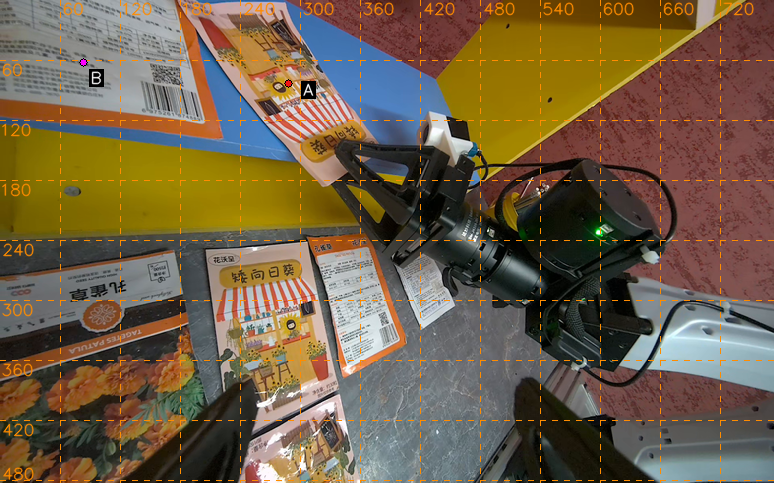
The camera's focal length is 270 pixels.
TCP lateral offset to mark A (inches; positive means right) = -3.5
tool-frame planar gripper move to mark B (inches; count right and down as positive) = -6.8, -4.0
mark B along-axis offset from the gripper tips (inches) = 4.7
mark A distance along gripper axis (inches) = 8.8
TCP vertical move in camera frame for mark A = up
